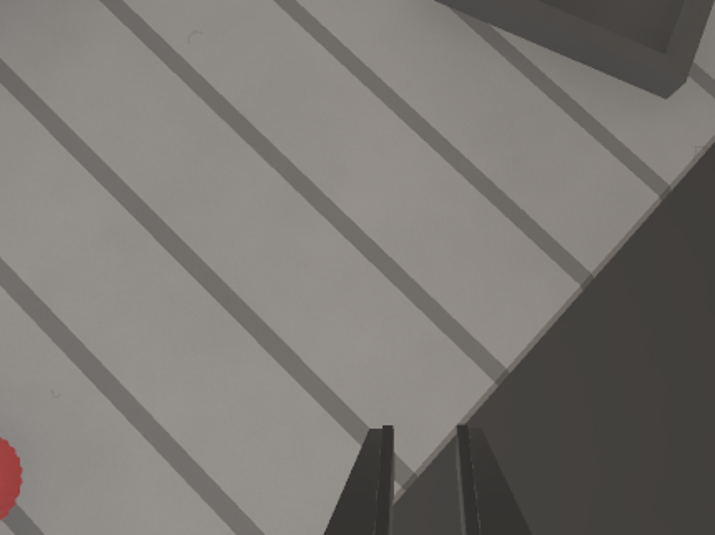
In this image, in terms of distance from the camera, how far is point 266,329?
22.0cm

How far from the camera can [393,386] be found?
21.8 centimetres

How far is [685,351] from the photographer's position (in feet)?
3.39

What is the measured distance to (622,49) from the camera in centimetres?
22.1

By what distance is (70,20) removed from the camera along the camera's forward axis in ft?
0.77

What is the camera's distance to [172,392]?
21.7 centimetres

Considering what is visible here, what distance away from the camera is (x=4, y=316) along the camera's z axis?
220 mm
